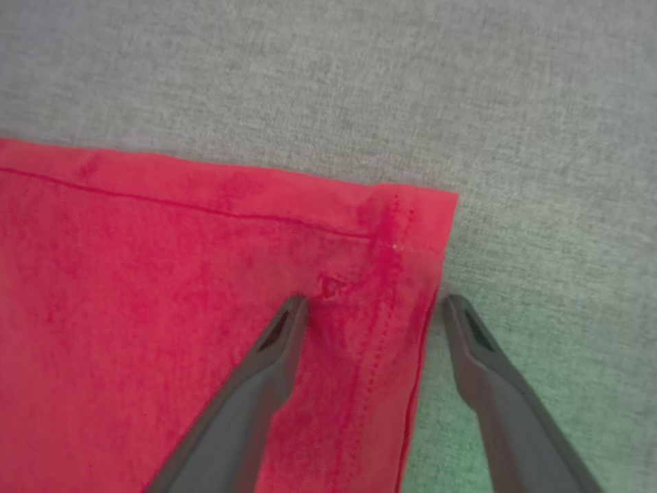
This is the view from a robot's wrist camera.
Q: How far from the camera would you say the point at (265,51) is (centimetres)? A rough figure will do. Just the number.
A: 11
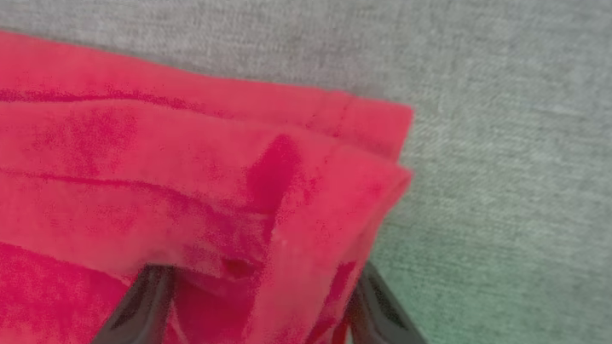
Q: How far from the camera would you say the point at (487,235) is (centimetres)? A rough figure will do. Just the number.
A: 10
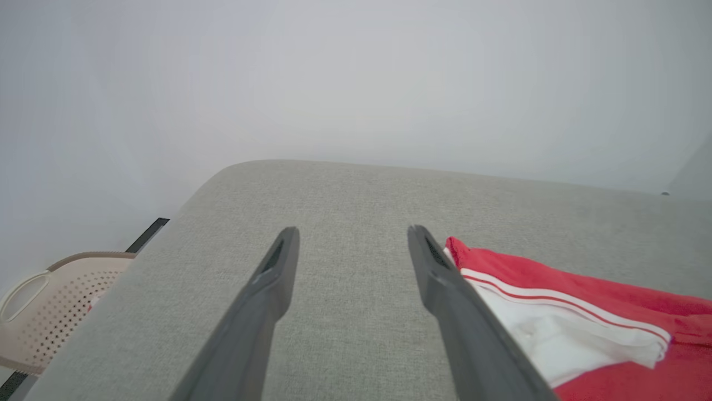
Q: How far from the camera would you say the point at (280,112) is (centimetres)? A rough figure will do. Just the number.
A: 57
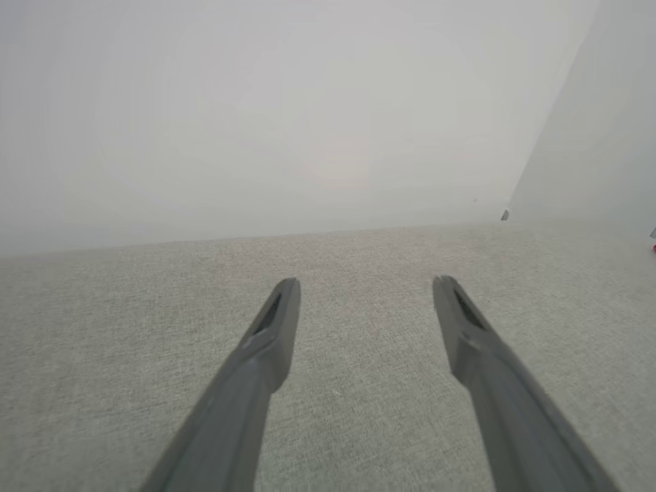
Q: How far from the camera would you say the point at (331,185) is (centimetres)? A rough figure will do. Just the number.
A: 49
